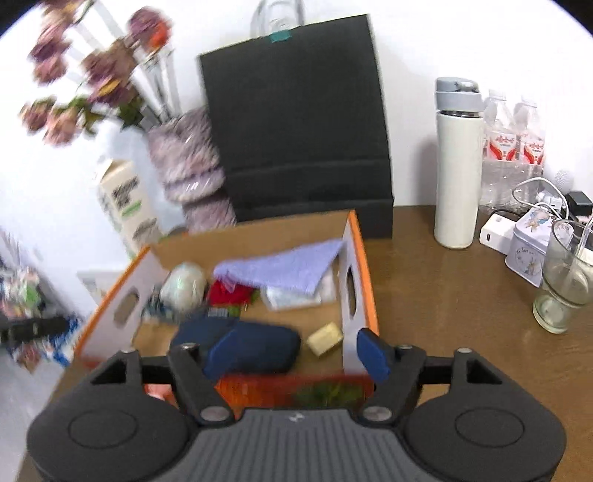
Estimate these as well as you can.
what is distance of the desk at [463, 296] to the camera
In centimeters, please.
The depth is 28.2 centimeters.
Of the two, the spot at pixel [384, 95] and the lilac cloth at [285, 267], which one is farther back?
My answer is the spot at pixel [384, 95].
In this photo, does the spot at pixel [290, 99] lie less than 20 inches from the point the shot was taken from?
yes
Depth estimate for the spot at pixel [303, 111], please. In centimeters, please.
About 31.8 centimeters from the camera.
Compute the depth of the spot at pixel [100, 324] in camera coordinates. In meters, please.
Maybe 0.277 meters.
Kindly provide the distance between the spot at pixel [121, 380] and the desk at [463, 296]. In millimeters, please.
That's roughly 328 millimeters.
